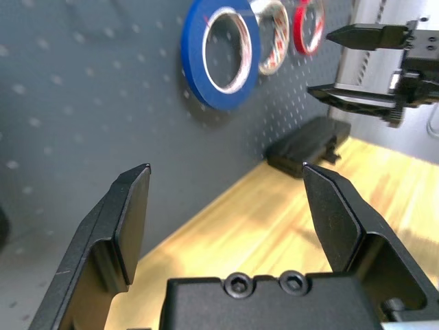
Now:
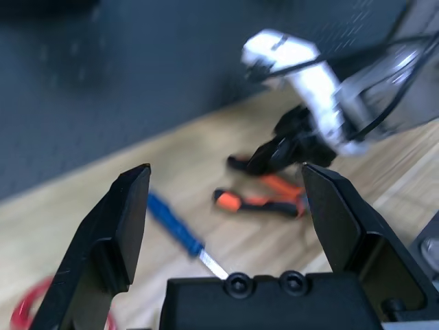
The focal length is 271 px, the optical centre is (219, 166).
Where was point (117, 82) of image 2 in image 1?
[67, 242]
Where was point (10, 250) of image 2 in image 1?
out of view
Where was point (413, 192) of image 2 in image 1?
hidden
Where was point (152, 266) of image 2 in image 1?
out of view
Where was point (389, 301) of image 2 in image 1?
on the gripper
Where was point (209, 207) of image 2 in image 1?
out of view
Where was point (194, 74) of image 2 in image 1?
[153, 205]
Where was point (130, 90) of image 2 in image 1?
hidden
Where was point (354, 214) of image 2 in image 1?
on the gripper
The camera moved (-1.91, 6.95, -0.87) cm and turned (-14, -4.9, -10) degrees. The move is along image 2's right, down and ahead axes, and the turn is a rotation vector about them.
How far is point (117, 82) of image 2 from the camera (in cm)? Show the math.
In image 1: (67, 242)
Lens distortion: small
Corrected for the turn = (67, 242) rotated by (14, 4.9, 10) degrees = (95, 149)
Disparity in y = 149 - 82 = 67 px
Pixels from centre = 149 - 166 = -17 px
Depth = (focal length * move down - pixels from centre * move ahead) / disparity = (271 * 6.95 - (-17) * (-0.87)) / 67 = (1883.45 - 14.79) / 67 = 1868.66 / 67 = 27.9 cm
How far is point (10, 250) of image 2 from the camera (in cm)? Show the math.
In image 1: out of view, so can't triangulate
Depth ≈ 24.7 cm
